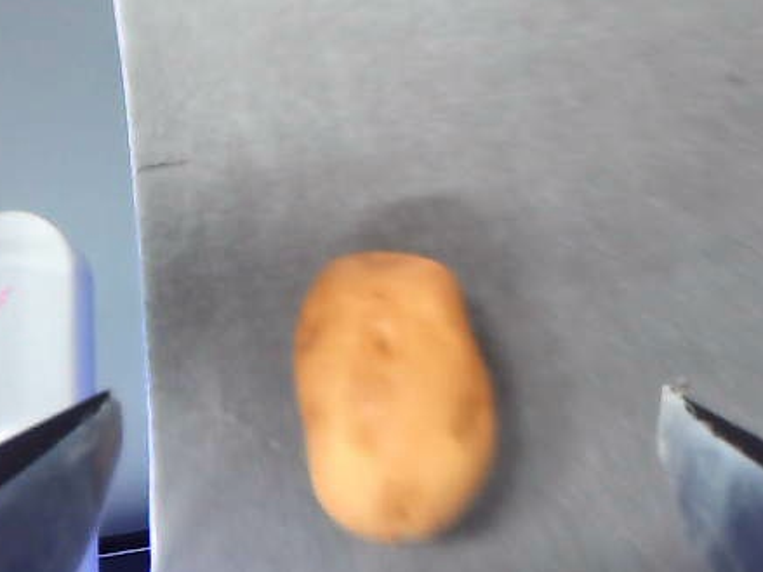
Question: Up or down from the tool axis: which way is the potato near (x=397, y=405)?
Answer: down

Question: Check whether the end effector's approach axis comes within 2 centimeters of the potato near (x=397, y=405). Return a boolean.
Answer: false

